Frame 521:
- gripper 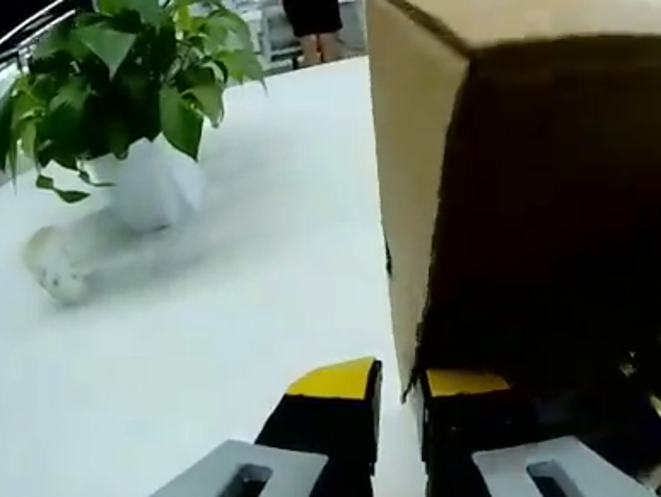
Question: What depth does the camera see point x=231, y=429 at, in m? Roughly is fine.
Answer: 0.24 m

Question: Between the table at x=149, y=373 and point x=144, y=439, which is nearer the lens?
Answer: point x=144, y=439

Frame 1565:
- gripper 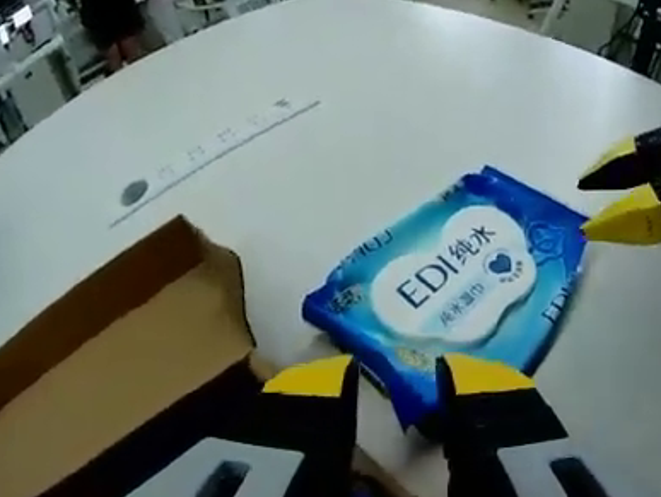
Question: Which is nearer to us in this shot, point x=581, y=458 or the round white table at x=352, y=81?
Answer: point x=581, y=458

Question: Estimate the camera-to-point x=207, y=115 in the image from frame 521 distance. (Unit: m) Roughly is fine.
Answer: 0.36 m

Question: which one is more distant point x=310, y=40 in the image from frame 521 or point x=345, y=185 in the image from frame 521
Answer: point x=310, y=40 in the image from frame 521

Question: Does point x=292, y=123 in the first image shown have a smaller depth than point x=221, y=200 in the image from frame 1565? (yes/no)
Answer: no

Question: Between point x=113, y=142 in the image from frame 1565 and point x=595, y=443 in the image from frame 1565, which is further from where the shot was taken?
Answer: point x=113, y=142 in the image from frame 1565

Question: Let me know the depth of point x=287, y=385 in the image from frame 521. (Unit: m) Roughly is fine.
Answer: 0.26 m

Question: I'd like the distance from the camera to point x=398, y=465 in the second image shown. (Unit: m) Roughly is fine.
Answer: 0.17 m

